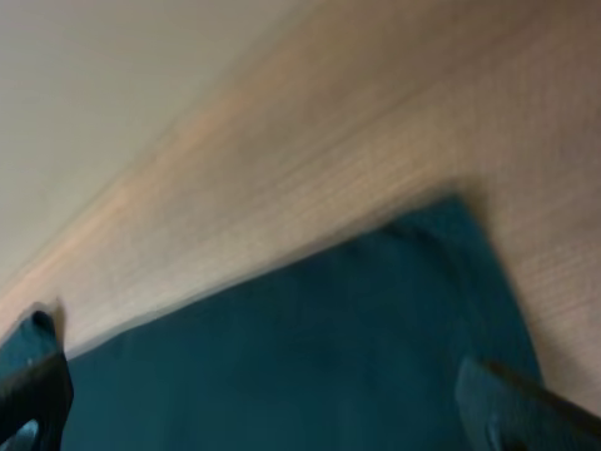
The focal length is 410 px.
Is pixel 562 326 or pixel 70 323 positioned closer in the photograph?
pixel 562 326

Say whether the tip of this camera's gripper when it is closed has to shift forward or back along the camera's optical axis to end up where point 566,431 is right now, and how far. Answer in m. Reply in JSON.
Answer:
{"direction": "back", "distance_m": 0.029}

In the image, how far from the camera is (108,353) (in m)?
0.340

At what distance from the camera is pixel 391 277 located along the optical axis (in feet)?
0.788

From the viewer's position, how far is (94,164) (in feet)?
1.181

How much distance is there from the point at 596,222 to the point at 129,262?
33.0 centimetres

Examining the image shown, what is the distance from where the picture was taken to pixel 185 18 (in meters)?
0.284

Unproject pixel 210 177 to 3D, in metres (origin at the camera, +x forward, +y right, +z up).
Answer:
(0.326, -0.073, 0.039)

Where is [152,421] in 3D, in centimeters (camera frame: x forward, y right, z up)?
(30.1, -11.3, -14.9)

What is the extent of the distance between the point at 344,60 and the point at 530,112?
4.92 inches

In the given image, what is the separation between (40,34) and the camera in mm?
248

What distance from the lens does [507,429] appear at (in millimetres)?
81

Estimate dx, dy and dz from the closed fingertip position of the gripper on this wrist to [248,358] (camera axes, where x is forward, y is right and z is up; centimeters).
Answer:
(17.9, -2.9, -5.6)

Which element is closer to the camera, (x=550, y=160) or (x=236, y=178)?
(x=550, y=160)

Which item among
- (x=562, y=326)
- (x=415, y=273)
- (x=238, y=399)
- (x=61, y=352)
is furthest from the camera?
(x=61, y=352)

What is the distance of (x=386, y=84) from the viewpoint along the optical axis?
0.269 meters

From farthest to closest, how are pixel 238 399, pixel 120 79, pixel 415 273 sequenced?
pixel 120 79, pixel 238 399, pixel 415 273

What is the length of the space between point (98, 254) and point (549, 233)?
0.359 meters

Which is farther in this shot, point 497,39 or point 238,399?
point 238,399

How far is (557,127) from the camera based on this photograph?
216 millimetres

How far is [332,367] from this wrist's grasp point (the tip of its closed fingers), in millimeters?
161

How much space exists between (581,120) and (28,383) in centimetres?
25.1

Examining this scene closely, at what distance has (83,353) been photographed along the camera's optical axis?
356mm

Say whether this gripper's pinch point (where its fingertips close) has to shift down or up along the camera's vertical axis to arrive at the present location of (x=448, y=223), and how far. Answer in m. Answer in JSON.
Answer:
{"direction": "up", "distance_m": 0.036}

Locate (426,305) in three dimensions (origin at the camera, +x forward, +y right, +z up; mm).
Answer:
(228, 69, -44)

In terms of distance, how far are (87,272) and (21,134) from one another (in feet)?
0.461

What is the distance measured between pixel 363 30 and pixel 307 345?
8.56 inches
